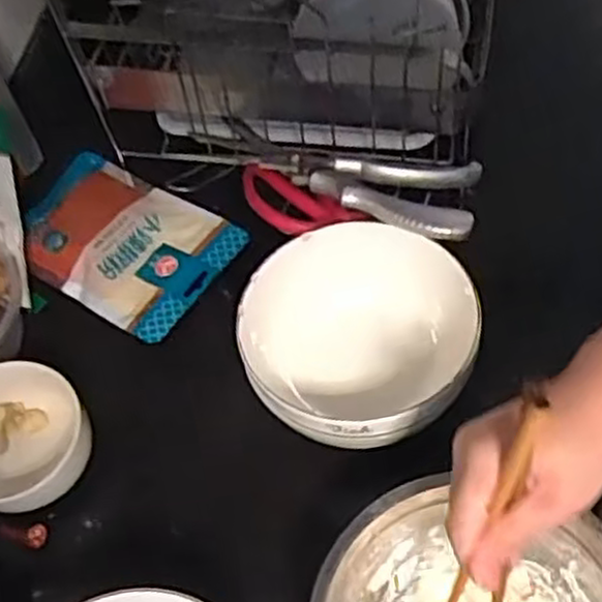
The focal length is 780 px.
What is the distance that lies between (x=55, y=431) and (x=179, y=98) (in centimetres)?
27.5

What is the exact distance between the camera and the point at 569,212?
2.312ft

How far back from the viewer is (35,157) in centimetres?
73.9

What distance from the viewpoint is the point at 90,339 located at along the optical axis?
0.635m

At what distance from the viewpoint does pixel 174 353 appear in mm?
628

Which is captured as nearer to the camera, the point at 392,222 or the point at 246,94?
the point at 392,222

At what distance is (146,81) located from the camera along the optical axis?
641mm

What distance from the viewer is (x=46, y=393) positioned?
581 mm

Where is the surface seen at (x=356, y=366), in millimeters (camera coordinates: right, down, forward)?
(40, 48, 558)

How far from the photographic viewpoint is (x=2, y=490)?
0.560 m

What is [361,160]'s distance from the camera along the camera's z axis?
1.986ft

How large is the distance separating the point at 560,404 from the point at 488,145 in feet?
1.312

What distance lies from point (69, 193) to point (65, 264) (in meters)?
0.074

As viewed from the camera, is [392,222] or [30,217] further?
[30,217]

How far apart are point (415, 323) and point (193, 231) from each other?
21.6 centimetres

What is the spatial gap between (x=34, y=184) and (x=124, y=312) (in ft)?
0.561

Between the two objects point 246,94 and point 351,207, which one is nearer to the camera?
point 351,207

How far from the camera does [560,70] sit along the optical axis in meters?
0.969

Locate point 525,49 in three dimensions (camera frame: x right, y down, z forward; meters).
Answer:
(0.267, -0.291, 0.963)

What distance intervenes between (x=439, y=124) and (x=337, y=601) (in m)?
0.362

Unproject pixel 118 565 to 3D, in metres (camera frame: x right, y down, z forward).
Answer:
(-0.139, 0.202, 0.579)
